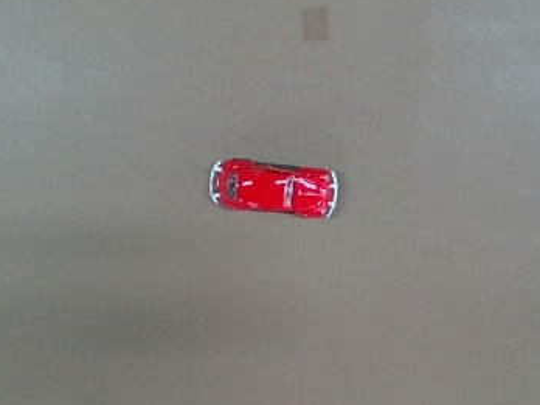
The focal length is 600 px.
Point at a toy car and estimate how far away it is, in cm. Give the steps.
Location: (273, 188)
Endpoints: (210, 181), (337, 195)
Span in the image = sqrt((337 - 210)^2 + (195 - 181)^2) = 128 px
Real span ≈ 11.9 cm
Depth = focal length * real span / span in the image = 600 * 11.9 / 128 = 55.8 cm
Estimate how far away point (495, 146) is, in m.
0.551
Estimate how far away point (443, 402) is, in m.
0.592
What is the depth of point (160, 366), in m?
0.599
